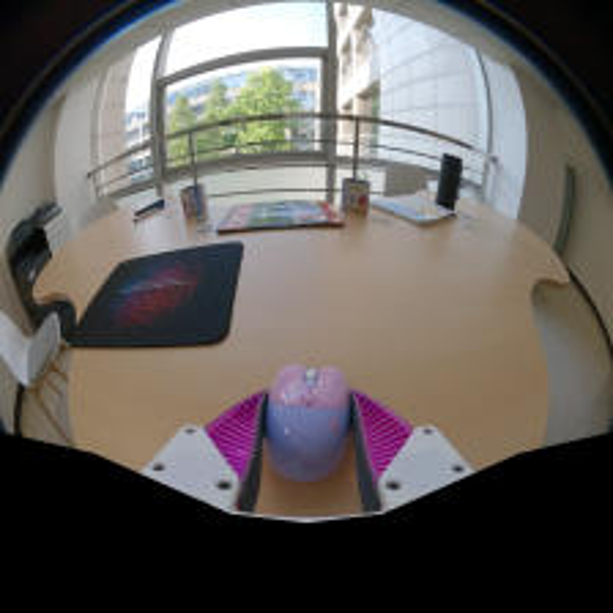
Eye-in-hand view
which is deeper point (269, 266) or point (209, 291)
point (269, 266)

which is deeper point (119, 318) or point (504, 299)
point (504, 299)

which is deeper point (195, 225) or point (414, 149)
point (414, 149)

From the camera, how far is point (346, 154) in cm? Round it. Leave out the unit.
160

